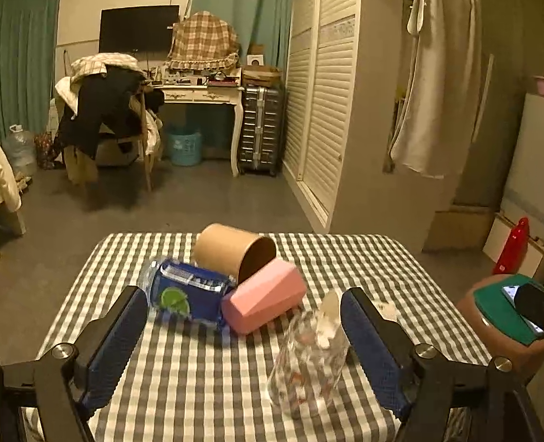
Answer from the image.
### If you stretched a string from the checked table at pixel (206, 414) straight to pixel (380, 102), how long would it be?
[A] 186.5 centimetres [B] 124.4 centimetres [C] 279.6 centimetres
B

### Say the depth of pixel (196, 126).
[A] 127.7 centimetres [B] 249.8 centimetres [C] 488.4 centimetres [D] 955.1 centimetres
B

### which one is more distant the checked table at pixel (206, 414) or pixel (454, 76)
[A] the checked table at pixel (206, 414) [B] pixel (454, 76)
B

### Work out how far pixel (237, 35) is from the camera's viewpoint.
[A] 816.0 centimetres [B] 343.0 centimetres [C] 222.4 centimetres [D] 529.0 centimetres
C

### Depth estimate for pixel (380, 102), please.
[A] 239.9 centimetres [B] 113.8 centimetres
B

